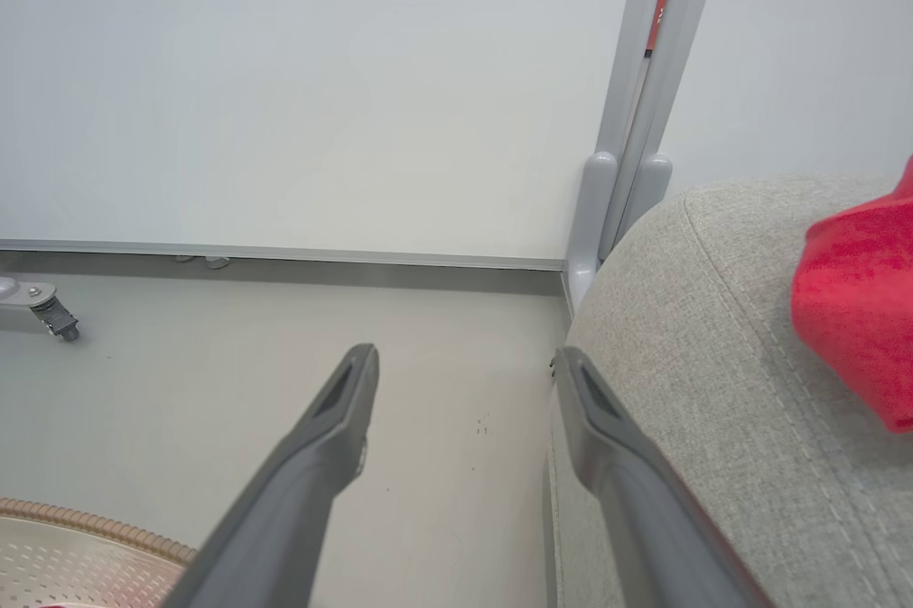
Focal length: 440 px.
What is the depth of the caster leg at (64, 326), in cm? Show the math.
Real size: about 6.1 cm
Edge pixels: (43, 304), (76, 339)
Size in pixels = sqrt((76 - 43)^2 + (339 - 304)^2) = 48 px
Depth = focal length * real size / size in pixels = 440 * 6.1 / 48 = 55.9 cm
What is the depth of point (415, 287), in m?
0.705
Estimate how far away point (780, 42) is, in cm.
44.9
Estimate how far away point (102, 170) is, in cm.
58.4
